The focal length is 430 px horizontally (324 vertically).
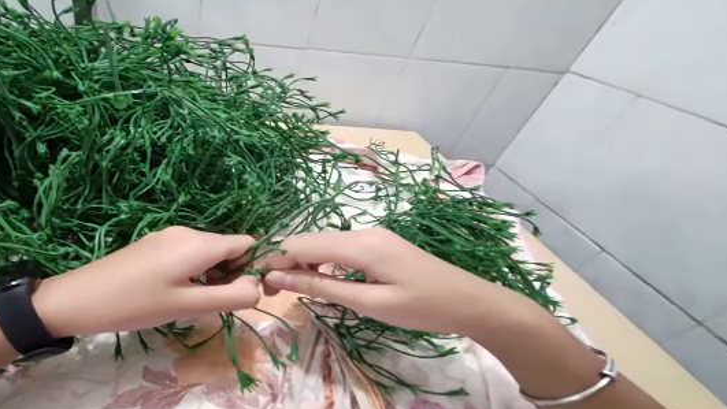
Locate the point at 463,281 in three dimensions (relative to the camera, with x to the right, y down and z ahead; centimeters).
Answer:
(4.3, 4.8, 21.7)

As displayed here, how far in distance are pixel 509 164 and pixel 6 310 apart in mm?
840

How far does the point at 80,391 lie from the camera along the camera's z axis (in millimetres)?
184

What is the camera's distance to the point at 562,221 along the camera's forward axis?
75.6 cm

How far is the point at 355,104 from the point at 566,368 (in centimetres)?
61.2

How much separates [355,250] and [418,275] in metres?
0.031

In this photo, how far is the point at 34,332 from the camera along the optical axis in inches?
5.39

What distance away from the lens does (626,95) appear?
72.0 centimetres

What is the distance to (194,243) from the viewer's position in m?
0.186

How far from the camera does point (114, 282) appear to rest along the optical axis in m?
0.158

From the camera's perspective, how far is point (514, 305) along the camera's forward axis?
0.728 ft

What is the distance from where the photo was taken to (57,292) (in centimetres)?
14.8

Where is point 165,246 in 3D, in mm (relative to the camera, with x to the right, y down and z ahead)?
(-88, 24, 181)

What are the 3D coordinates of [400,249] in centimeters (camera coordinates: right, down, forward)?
(1.6, 2.9, 21.8)

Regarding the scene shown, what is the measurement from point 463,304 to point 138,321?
146mm

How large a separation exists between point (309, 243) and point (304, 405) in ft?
0.394

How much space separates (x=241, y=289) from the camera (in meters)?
0.199
